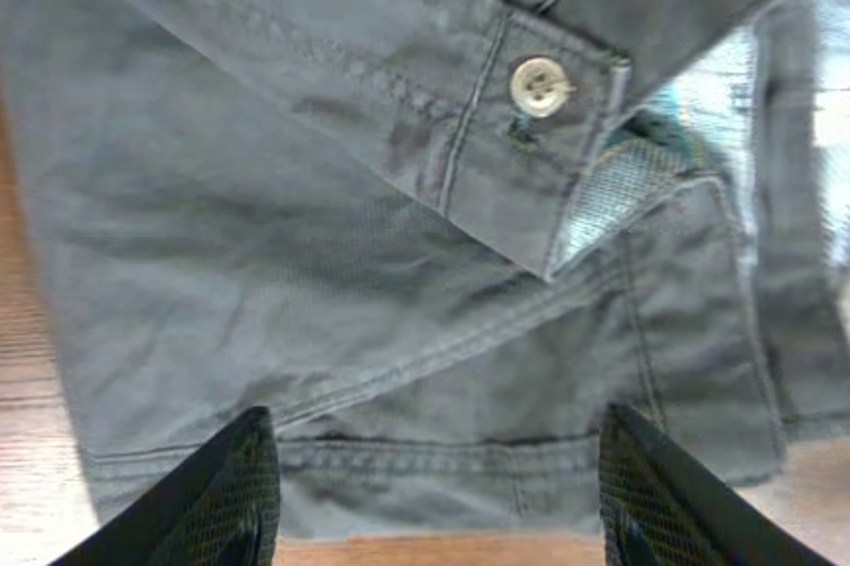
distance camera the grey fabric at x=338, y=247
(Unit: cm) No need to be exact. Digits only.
21
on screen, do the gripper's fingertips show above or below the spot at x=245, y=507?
above
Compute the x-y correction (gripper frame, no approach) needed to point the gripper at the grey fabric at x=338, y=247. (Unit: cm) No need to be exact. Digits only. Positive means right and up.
-3, -3
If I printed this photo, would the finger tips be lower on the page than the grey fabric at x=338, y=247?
yes
